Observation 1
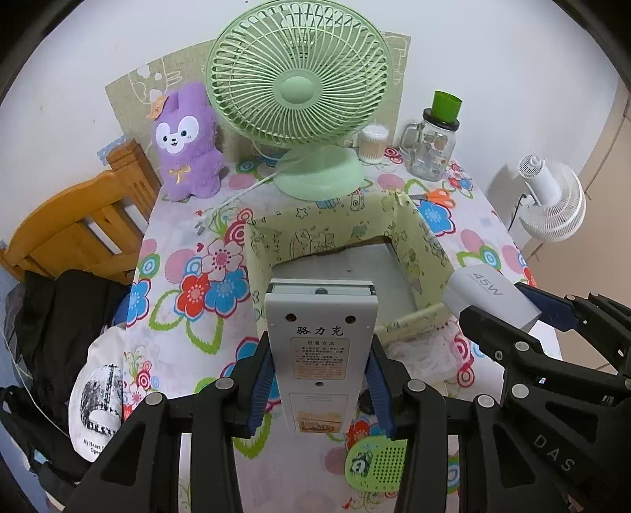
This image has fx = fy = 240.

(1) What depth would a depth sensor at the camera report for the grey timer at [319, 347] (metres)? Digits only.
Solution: 0.100
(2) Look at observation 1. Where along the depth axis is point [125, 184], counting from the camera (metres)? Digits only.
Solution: 0.374
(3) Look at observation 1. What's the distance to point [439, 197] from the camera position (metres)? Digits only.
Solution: 0.410
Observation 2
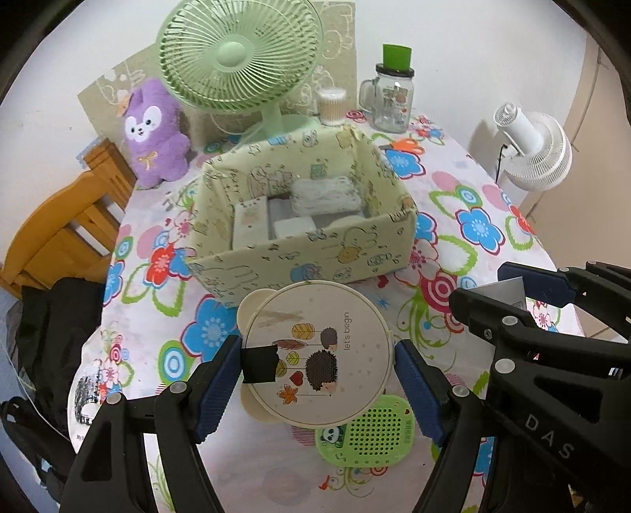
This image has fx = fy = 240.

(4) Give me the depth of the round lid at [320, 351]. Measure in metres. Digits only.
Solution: 0.110
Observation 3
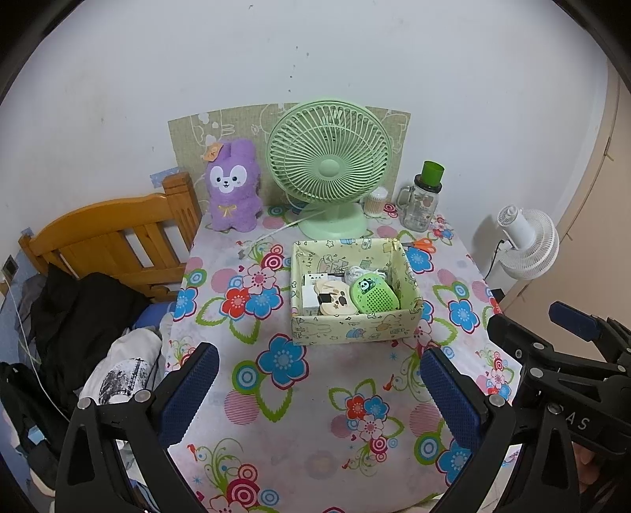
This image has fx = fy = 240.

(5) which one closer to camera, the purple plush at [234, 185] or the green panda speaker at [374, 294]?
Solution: green panda speaker
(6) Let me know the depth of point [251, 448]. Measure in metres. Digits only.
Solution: 0.278
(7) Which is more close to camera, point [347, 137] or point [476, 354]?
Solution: point [347, 137]
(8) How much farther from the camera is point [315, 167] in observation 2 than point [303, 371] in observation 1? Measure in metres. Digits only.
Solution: 0.176
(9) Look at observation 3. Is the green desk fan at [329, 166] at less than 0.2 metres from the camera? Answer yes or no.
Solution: no
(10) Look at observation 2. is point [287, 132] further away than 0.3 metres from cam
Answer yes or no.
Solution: yes
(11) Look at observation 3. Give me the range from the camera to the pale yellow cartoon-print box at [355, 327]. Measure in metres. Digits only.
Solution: 0.343
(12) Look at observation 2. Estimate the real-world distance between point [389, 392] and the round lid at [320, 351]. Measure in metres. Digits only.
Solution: 0.138
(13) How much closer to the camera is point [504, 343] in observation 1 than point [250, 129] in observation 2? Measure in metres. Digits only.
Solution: 0.322
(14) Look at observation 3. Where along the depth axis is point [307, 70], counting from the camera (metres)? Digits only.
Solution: 0.385
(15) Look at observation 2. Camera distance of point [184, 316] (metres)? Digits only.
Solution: 0.256
